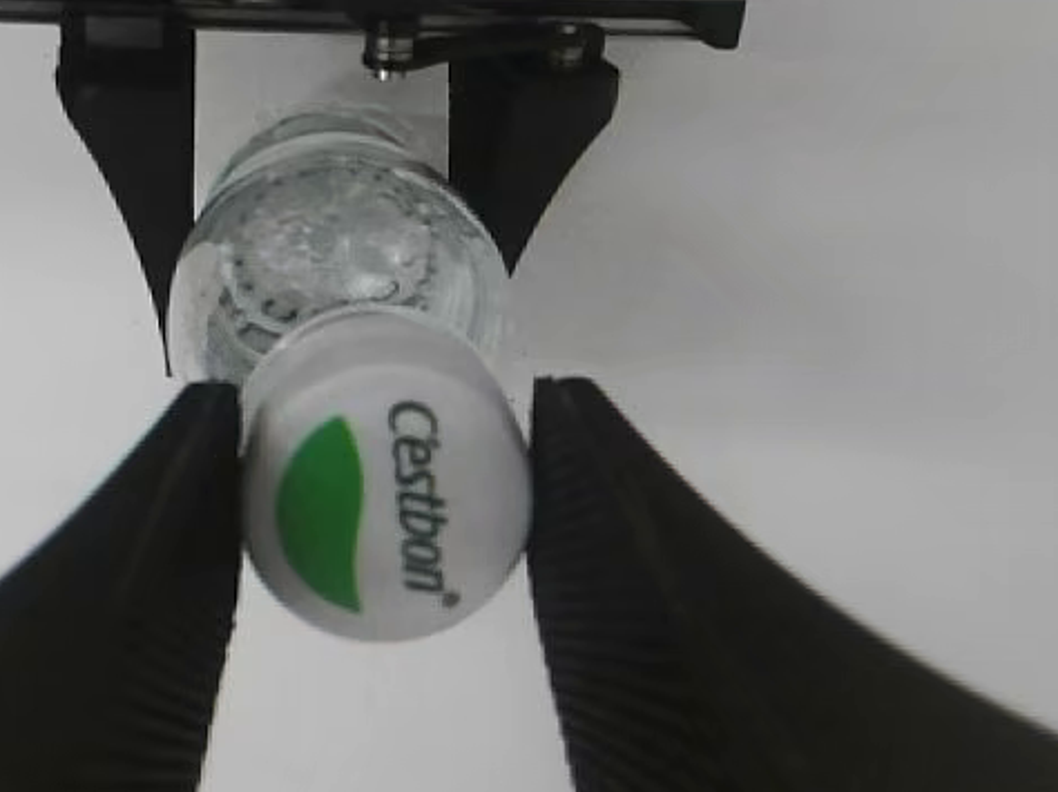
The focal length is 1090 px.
Planning a pinch grasp: is the white cap narrower than the 7 cm finger gap?
yes

How far back from the lens is the white cap? I need it in cm. No need to be exact.
10 cm

What distance is there between the white cap near column 387, row 458 and the bottle near column 338, row 284? I need it in cm. No need to be exact.
5 cm

